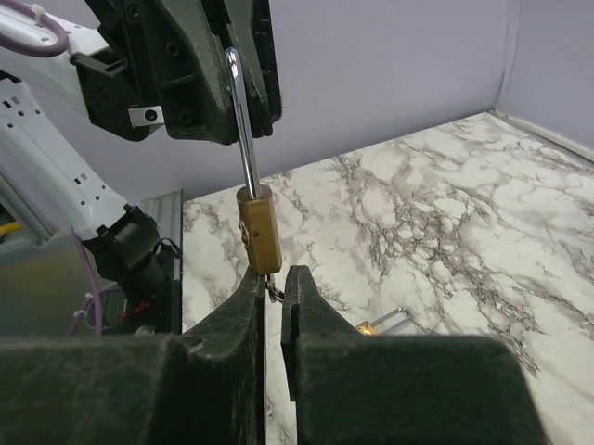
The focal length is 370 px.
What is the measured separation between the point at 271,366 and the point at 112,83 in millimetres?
263

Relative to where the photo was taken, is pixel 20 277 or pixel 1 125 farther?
pixel 20 277

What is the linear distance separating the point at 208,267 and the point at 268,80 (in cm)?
45.4

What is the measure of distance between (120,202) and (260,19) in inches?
14.84

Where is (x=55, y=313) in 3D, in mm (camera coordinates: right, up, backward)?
(-389, -143, -578)

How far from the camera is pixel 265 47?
18.6 cm

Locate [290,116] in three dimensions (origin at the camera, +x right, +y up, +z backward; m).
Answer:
(-0.016, 0.225, -0.761)

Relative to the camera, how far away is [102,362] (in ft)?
0.108

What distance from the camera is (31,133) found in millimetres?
404

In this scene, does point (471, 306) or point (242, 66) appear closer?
point (242, 66)

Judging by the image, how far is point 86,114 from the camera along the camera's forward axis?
0.309 metres

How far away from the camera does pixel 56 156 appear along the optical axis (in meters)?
0.424

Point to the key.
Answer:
[273, 290]

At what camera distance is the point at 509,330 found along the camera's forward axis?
0.416 m

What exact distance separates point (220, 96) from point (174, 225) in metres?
0.632

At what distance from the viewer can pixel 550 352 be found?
0.388 m

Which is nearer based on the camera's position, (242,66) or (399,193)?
(242,66)

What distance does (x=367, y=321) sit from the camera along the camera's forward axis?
1.475ft
